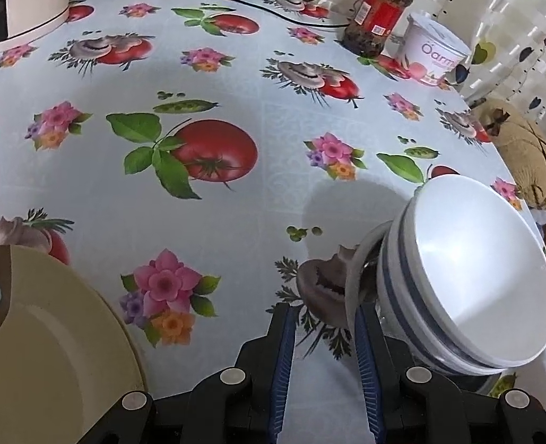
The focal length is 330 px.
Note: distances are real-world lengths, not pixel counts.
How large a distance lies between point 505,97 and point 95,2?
90.5 cm

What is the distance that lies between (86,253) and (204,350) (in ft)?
0.30

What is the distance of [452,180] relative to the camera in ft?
0.52

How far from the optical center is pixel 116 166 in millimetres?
214

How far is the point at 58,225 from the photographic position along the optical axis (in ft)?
0.59

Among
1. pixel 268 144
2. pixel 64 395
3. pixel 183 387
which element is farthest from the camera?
pixel 268 144

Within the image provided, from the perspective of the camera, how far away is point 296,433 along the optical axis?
0.15m

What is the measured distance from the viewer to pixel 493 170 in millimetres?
355

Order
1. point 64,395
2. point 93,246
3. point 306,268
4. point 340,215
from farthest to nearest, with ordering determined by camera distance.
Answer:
point 340,215, point 306,268, point 93,246, point 64,395

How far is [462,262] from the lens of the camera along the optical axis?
0.568 feet

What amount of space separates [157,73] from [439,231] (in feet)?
0.92

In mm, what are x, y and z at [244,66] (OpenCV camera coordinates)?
(-34, -165, 322)

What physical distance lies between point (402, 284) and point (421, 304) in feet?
0.04

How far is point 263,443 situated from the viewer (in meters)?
0.07

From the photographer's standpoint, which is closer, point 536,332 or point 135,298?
point 536,332

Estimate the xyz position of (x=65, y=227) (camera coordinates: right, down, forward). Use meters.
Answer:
(-0.135, 0.003, 0.180)

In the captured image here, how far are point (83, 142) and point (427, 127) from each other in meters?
0.37

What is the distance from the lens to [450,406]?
0.06m

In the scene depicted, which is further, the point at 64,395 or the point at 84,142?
the point at 84,142

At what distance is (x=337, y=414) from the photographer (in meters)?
0.16

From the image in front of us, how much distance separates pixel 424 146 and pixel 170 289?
0.30 m

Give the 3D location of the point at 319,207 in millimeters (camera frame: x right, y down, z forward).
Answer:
(34, -11, 240)

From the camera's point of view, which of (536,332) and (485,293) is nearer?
(536,332)
